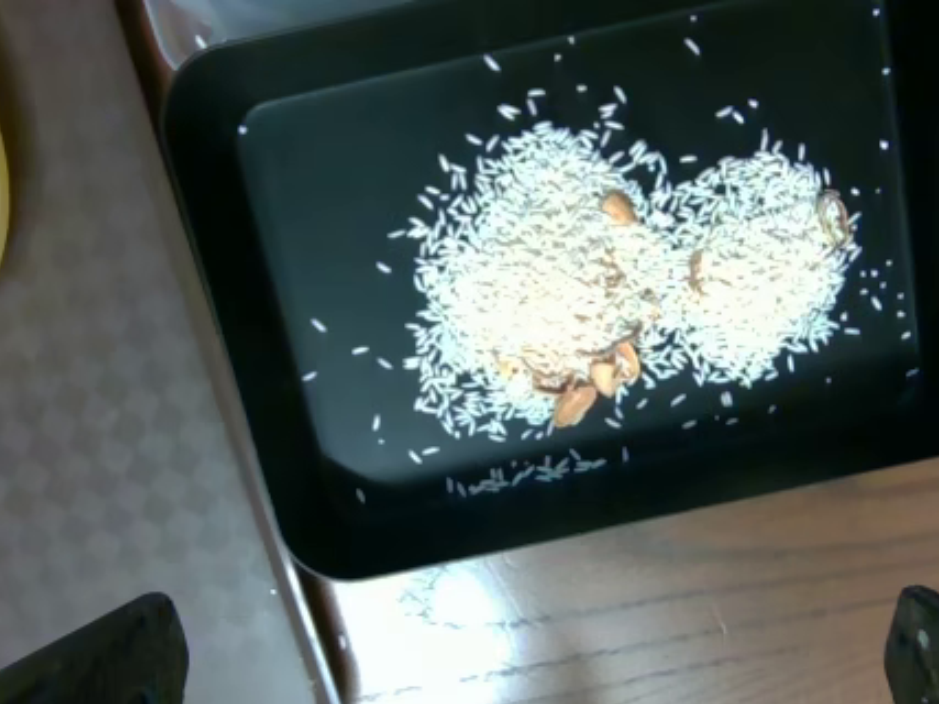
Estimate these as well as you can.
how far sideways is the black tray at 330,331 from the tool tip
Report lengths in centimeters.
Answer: Left by 7.6 centimeters.
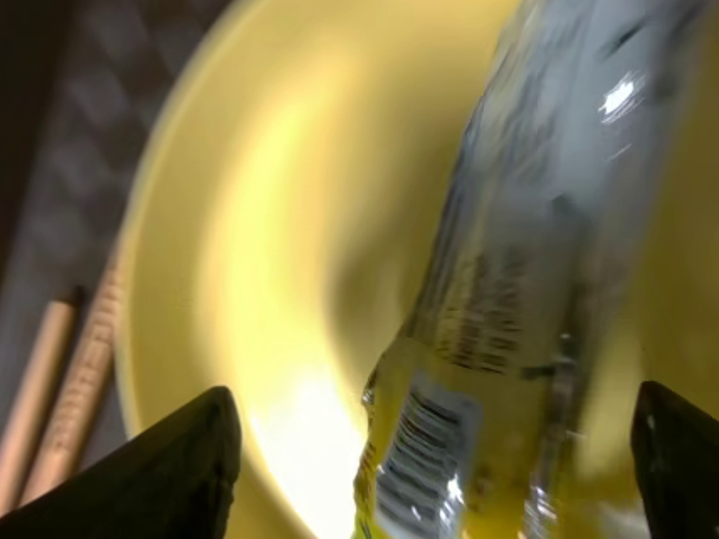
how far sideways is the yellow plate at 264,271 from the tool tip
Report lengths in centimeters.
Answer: Left by 3.6 centimeters.
